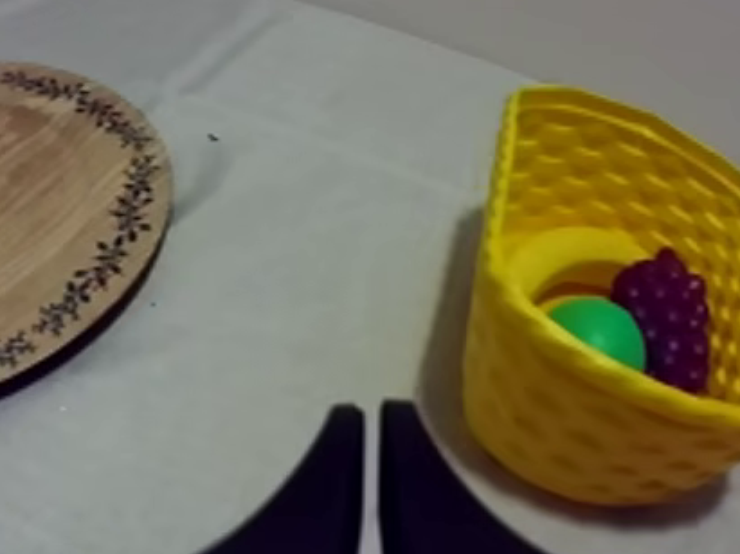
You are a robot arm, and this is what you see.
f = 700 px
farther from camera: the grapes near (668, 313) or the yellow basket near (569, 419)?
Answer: The grapes.
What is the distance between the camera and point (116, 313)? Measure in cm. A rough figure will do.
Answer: 33 cm.
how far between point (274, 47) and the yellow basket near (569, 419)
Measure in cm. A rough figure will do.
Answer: 41 cm.
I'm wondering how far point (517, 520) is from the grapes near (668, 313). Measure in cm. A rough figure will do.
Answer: 14 cm.
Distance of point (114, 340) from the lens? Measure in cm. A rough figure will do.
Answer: 32 cm.
